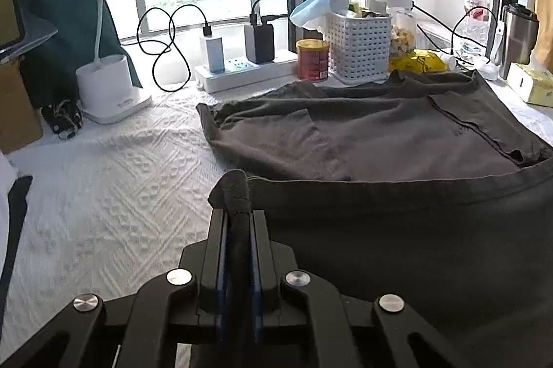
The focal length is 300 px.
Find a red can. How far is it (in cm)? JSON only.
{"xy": [313, 52], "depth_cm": 46.4}
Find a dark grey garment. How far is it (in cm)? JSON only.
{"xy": [487, 218], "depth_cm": 14.3}
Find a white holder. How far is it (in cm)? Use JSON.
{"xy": [108, 96], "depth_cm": 43.4}
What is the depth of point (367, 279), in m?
0.127
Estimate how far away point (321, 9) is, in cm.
45.5
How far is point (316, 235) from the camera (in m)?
0.134
